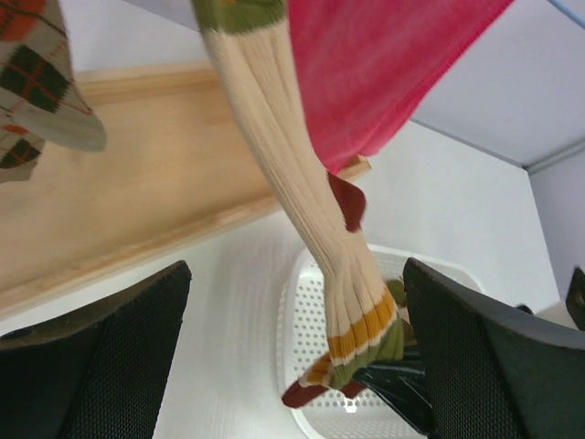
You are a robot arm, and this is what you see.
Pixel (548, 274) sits 0.82 m from the camera.
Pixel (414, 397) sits 0.25 m from the camera.
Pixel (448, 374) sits 0.10 m from the camera.
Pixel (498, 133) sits 0.85 m from the camera.
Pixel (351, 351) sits 0.21 m from the camera.
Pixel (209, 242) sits 0.48 m from the camera.
